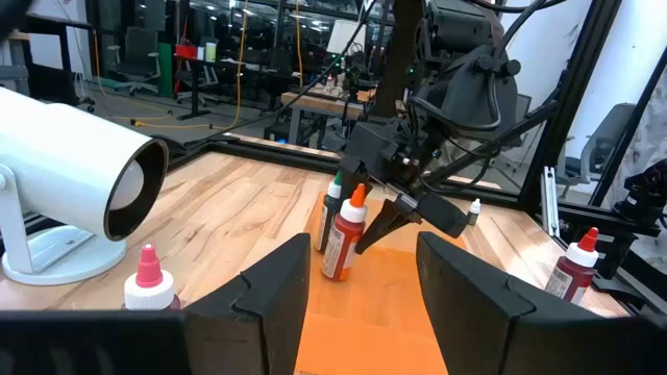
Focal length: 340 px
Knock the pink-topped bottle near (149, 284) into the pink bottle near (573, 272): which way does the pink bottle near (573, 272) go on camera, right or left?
right

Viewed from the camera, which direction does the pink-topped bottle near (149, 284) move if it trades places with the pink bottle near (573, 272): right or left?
right

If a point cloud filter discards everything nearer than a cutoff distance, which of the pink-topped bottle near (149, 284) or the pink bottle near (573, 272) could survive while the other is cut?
the pink bottle

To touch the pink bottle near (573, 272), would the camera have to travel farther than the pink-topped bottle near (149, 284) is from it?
yes

